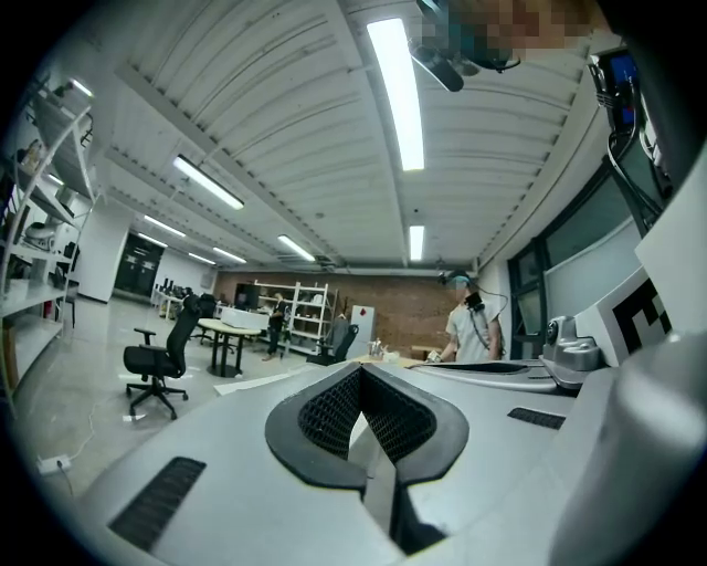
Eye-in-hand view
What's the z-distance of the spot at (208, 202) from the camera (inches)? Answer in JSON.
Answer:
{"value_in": 99.0}
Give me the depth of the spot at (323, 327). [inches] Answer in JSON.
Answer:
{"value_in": 173.8}
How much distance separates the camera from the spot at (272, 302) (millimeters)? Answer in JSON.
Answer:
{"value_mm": 4929}
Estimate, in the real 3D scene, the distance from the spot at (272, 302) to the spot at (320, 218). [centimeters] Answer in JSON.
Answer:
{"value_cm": 337.7}
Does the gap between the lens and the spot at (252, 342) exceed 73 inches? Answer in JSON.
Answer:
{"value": true}
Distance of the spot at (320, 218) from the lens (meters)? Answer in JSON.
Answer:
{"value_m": 2.933}
